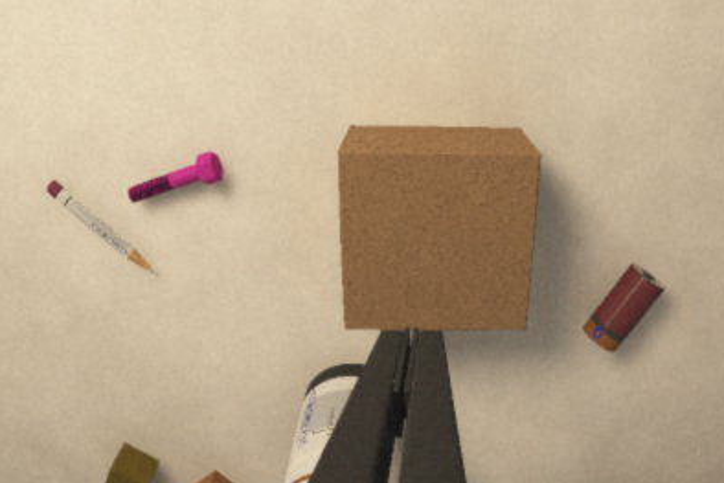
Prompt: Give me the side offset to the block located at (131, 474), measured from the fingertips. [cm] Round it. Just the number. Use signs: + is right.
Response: -23

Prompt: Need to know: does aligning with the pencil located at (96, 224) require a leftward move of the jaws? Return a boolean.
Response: true

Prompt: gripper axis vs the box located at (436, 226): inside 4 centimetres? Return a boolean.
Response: true

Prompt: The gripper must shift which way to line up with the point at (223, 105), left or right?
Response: left

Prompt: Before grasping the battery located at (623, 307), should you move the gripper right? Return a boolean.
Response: true

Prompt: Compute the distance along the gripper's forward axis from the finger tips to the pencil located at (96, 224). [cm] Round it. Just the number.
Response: 20

